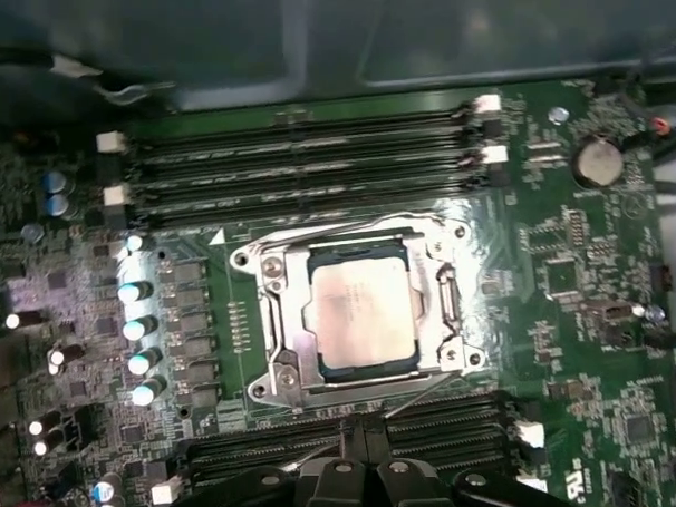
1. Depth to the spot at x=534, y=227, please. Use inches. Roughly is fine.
roughly 8in
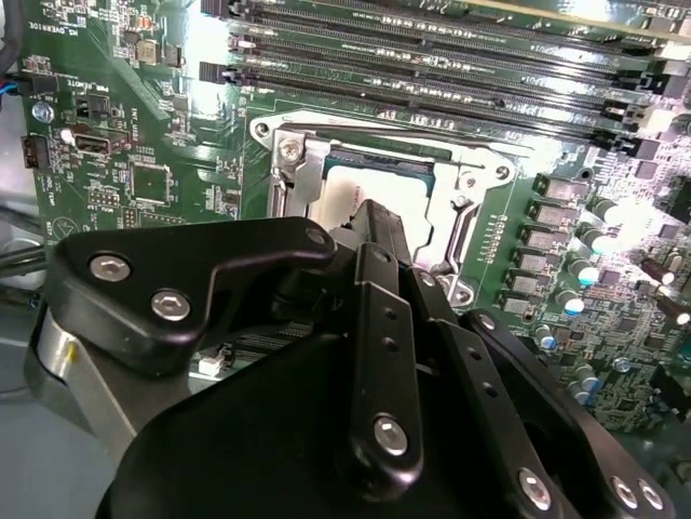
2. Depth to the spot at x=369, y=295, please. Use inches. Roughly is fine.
roughly 4in
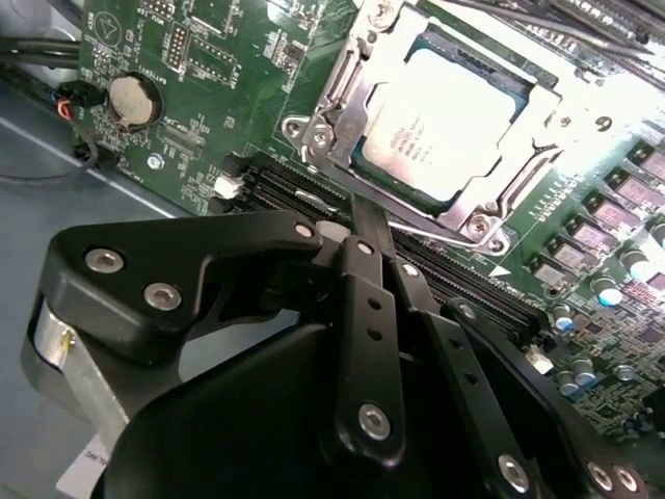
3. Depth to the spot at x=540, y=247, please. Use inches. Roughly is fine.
roughly 6in
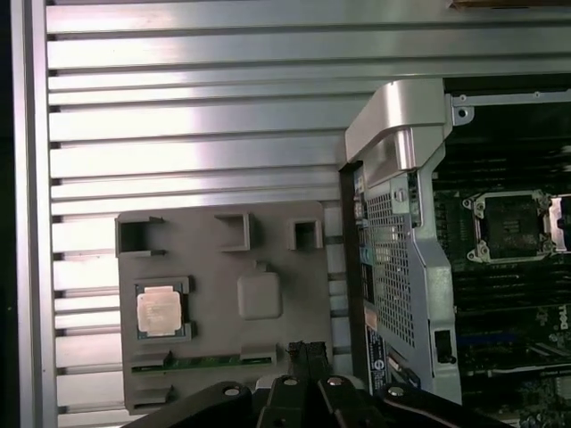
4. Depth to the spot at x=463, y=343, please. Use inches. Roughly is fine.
roughly 14in
